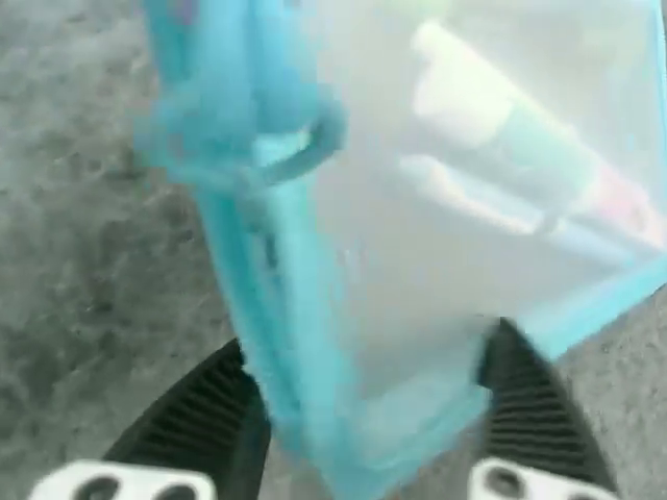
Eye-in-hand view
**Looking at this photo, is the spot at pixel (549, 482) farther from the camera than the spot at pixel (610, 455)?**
Nope.

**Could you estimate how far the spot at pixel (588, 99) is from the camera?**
19.8 centimetres.

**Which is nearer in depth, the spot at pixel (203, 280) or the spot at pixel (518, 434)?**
The spot at pixel (518, 434).

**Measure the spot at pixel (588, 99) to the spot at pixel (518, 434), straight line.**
16.4 centimetres.

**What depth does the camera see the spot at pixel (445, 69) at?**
17.6 centimetres.

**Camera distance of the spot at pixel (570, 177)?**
19.1 centimetres.

